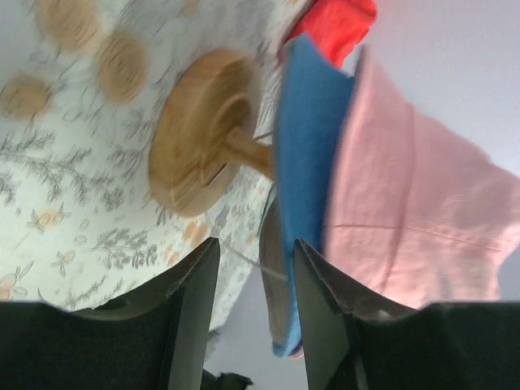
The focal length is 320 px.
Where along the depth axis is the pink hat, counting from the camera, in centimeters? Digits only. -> 22.0
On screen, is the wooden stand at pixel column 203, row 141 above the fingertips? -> yes
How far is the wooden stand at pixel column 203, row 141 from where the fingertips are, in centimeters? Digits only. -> 13.1
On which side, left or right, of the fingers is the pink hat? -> right
